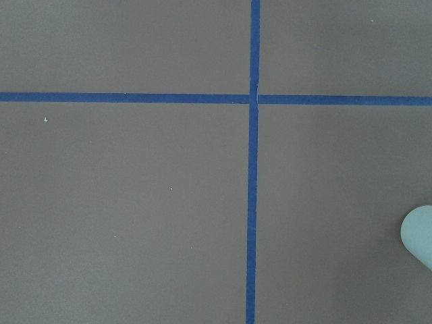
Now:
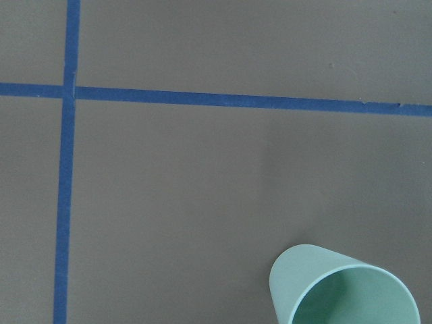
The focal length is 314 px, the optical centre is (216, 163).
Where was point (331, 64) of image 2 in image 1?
out of view
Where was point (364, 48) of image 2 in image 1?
out of view
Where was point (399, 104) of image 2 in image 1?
out of view
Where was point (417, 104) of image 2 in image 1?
out of view
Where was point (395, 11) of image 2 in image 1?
out of view
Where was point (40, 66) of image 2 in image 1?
[234, 82]
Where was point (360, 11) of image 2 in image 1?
out of view
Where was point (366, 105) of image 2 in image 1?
out of view
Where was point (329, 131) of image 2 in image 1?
out of view
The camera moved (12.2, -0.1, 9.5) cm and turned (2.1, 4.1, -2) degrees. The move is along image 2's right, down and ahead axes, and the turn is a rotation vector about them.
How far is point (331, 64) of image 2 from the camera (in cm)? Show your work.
Same point in image 1: out of view, so can't triangulate
Depth by eye ≈ 23.7 cm
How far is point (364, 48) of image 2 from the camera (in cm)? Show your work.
Same point in image 1: out of view, so can't triangulate
Depth by eye ≈ 23.9 cm
